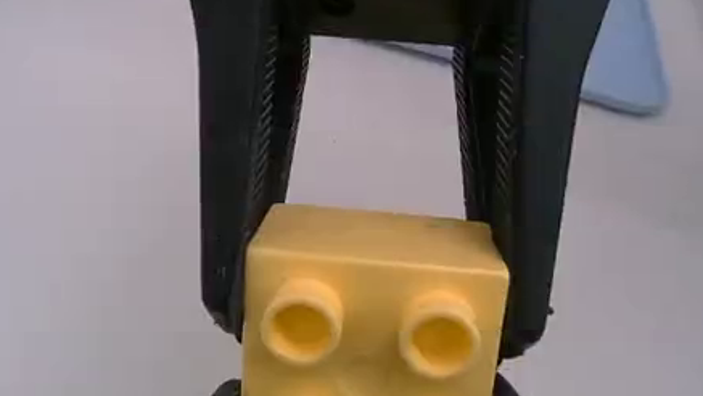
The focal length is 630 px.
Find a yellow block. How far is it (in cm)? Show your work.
Location: (374, 309)
Edge pixels: (244, 351), (493, 375)
Span in the image = sqrt((493 - 244)^2 + (375 - 351)^2) = 250 px
Actual span ≈ 3.1 cm
Distance from the camera = focal length * actual span / span in the image = 630 * 3.1 / 250 = 7.8 cm
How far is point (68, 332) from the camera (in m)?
0.296
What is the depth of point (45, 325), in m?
0.297
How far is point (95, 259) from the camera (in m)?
0.328
